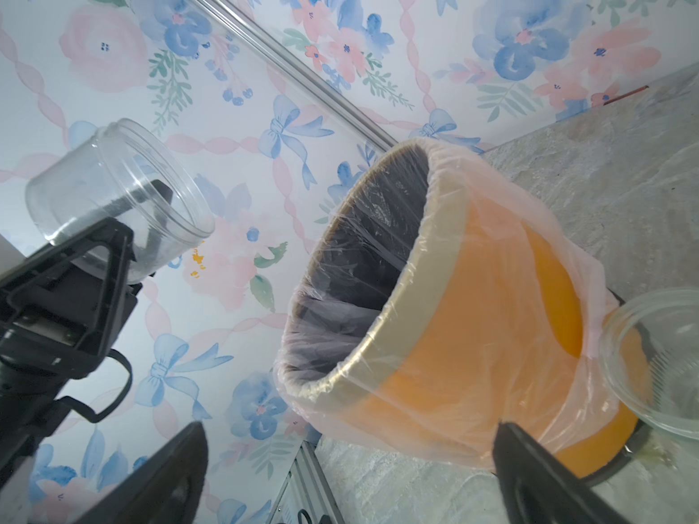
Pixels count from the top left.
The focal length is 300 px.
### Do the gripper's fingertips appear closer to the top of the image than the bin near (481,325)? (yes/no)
no

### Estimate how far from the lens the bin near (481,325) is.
about 178 millimetres

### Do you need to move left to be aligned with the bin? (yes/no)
no

